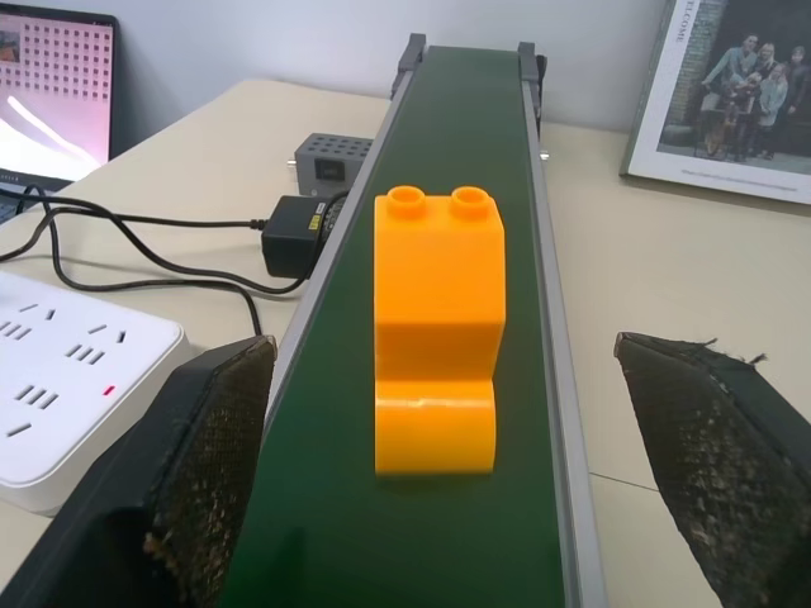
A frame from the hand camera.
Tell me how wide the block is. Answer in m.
roughly 0.028 meters
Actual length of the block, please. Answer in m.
roughly 0.067 meters
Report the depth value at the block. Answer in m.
roughly 0.108 meters
